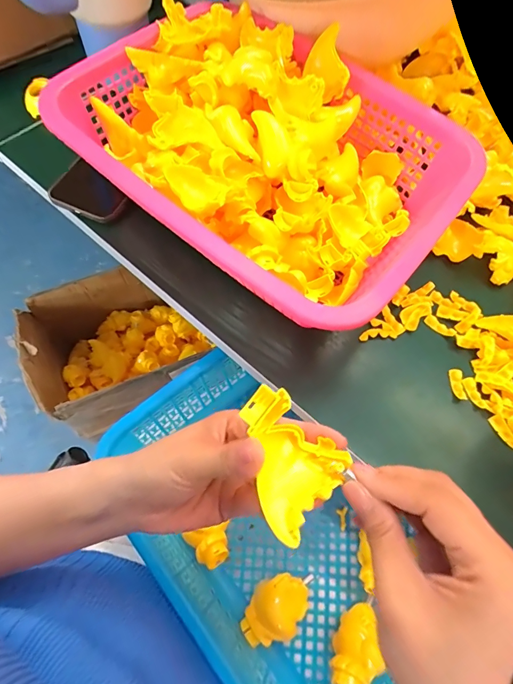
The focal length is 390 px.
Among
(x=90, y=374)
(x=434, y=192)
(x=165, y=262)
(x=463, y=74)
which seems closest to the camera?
(x=434, y=192)

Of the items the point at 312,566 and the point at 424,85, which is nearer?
the point at 312,566

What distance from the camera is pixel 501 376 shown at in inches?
13.46

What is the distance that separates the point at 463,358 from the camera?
1.197 feet

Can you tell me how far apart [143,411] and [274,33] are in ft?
1.346

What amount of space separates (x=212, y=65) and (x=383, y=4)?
25.4 cm

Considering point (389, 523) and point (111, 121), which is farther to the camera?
point (111, 121)

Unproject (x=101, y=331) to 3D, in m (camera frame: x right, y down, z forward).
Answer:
(-0.399, -0.029, 0.996)

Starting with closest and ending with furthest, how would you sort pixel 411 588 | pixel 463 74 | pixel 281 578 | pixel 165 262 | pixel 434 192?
pixel 411 588 → pixel 281 578 → pixel 434 192 → pixel 165 262 → pixel 463 74

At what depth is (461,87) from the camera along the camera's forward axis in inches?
20.98

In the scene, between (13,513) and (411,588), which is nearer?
(411,588)

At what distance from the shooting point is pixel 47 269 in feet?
4.275

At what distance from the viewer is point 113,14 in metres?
0.470

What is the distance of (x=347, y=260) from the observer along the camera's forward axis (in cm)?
34.8

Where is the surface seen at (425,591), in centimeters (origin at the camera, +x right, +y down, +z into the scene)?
(7.5, 11.2, 17.3)

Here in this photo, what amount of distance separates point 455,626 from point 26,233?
1.572m

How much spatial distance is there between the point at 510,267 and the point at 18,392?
4.095ft

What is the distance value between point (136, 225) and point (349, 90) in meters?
0.266

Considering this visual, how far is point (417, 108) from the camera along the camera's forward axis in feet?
1.204

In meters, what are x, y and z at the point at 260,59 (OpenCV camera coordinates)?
(0.004, -0.277, 0.378)

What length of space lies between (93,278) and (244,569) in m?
0.645

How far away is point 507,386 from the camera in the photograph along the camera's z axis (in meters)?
0.337

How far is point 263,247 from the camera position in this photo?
0.331 metres
